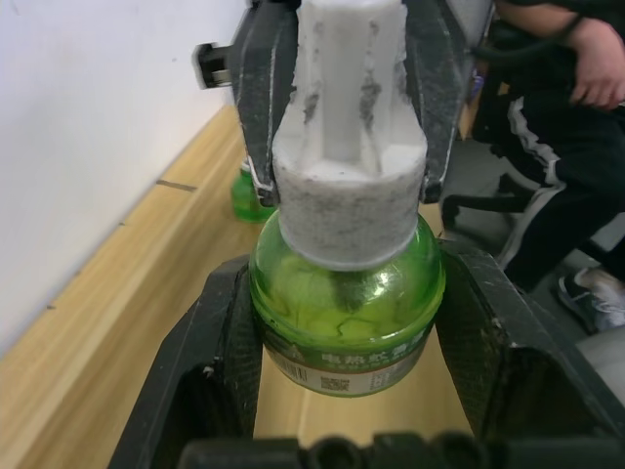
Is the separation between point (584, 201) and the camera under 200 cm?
yes
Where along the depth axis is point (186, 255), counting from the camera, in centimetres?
34.4 cm
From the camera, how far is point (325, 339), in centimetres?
6.8 cm
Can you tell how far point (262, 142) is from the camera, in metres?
0.072 m
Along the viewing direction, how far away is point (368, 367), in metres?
0.071 m
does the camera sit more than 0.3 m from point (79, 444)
no
